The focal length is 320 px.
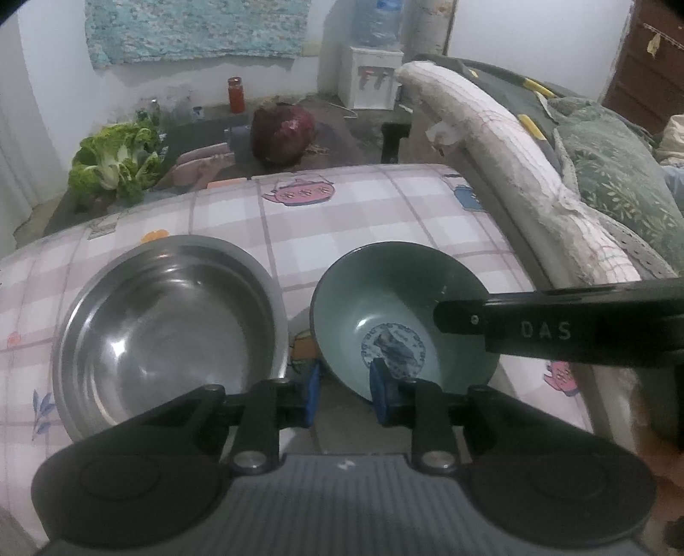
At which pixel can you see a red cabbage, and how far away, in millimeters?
(282, 135), 382 millimeters

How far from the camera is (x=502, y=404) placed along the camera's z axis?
0.079m

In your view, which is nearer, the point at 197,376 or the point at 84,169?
the point at 197,376

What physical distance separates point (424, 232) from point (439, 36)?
5.444 ft

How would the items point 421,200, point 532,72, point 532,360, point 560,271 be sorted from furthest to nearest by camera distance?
point 532,72, point 421,200, point 560,271, point 532,360

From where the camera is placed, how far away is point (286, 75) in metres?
1.476

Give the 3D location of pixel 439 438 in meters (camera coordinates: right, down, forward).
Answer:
(0.023, 0.035, 0.067)

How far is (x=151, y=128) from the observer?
395mm

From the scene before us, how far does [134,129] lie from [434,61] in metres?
0.556

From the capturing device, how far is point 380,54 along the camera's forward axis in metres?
1.253

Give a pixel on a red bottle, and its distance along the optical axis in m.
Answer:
(234, 93), 1.351 m

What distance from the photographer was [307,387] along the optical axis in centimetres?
11.4

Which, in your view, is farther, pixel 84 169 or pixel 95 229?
pixel 84 169

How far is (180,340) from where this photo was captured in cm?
20.8

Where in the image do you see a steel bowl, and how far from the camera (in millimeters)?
(167, 325), 212 millimeters

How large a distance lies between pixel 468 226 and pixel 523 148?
0.136m

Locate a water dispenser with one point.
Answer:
[372, 73]

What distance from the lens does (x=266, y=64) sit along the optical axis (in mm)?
1388

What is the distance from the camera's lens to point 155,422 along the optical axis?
72mm

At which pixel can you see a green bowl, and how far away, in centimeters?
(398, 300), 19.4 centimeters

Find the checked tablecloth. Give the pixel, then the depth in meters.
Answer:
(342,223), 0.296 meters

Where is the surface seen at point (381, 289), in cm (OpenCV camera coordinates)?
(2.3, -0.1, 19.2)

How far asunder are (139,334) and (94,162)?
34.7 centimetres
